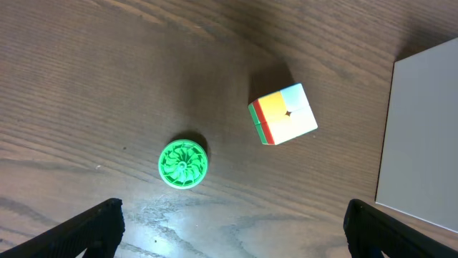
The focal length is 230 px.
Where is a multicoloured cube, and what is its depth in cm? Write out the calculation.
Position in the image: (280, 110)
Opposite edges: (273, 92), (291, 138)
Apparent size = sqrt((291 - 273)^2 + (138 - 92)^2) = 49 px
True size: about 4.9 cm
Depth = focal length * true size / apparent size = 230 * 4.9 / 49 = 23.0 cm
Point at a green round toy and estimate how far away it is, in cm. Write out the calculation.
Position in the image: (183, 160)
Opposite edges: (158, 164), (207, 164)
Apparent size = 207 - 158 = 49 px
True size: about 5.1 cm
Depth = focal length * true size / apparent size = 230 * 5.1 / 49 = 23.9 cm
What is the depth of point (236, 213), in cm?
27.2
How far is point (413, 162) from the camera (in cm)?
25.9
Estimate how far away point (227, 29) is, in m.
0.280
